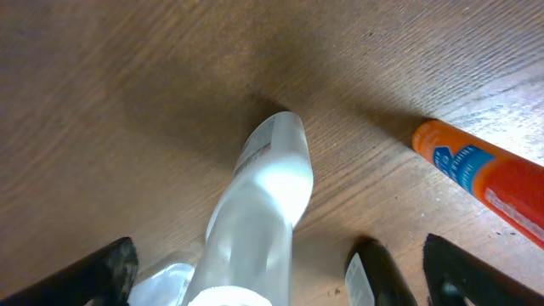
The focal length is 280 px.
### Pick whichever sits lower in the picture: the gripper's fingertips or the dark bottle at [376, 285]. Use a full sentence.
In the picture, the dark bottle at [376, 285] appears lower than the gripper's fingertips.

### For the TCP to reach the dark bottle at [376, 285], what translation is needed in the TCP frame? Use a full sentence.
To touch the dark bottle at [376, 285], the robot must shift its gripper 0.073 m right, 0.090 m down and 0.062 m forward.

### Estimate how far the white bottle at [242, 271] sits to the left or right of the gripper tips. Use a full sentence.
The arm's lateral step to align the jaws with the white bottle at [242, 271] is 0.008 m left.

